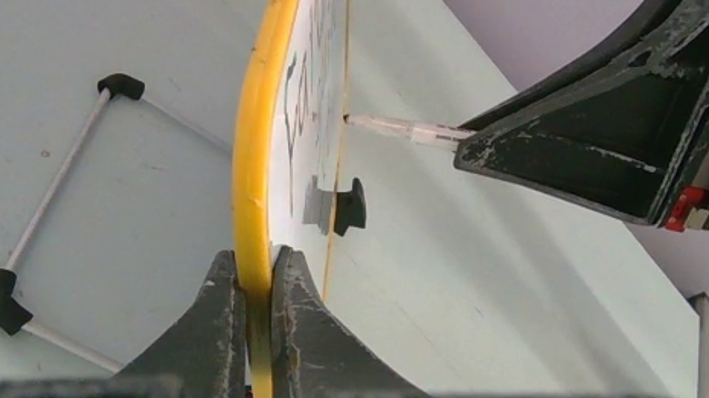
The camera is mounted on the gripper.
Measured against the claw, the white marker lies right.
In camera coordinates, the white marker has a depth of 11.6 inches.
